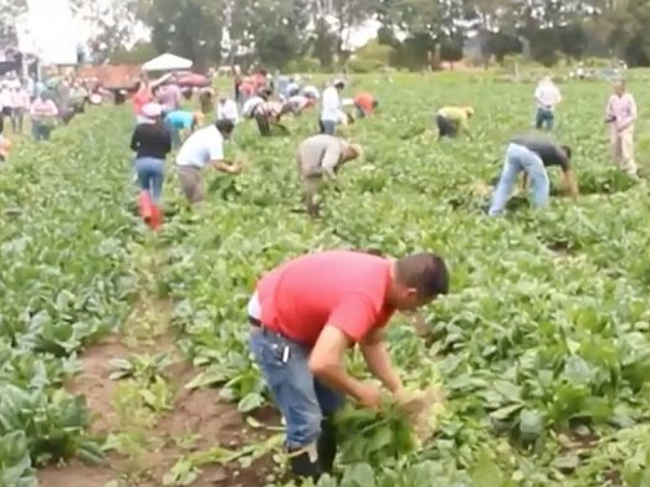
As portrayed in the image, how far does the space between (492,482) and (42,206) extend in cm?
1124

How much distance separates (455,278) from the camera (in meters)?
10.1

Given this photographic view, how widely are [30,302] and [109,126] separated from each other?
2586 cm

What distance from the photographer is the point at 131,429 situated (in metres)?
7.71

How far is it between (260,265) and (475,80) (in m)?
51.5

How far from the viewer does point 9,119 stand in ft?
125

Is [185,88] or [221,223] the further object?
[185,88]

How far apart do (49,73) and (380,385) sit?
194ft

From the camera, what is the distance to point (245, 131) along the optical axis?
27648mm

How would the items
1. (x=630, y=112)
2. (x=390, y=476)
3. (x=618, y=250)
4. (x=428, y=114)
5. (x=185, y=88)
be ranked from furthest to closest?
(x=185, y=88), (x=428, y=114), (x=630, y=112), (x=618, y=250), (x=390, y=476)

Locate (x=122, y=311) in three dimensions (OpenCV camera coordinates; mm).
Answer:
(-1591, 532, 10308)

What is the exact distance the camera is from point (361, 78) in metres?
62.7

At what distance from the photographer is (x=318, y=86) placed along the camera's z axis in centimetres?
4813

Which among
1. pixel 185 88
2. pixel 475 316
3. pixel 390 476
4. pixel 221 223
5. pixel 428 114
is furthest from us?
pixel 185 88

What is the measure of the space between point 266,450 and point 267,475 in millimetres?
209

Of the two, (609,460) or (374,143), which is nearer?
(609,460)

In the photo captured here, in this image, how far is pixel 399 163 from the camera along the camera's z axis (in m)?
20.1

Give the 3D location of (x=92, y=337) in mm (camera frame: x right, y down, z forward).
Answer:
(-1692, 683, 9550)

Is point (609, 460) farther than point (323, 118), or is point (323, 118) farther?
point (323, 118)

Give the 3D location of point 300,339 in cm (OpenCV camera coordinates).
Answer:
(-11, 42, 574)

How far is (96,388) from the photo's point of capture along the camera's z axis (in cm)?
855

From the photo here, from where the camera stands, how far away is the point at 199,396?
820cm

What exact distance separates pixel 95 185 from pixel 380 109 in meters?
19.1
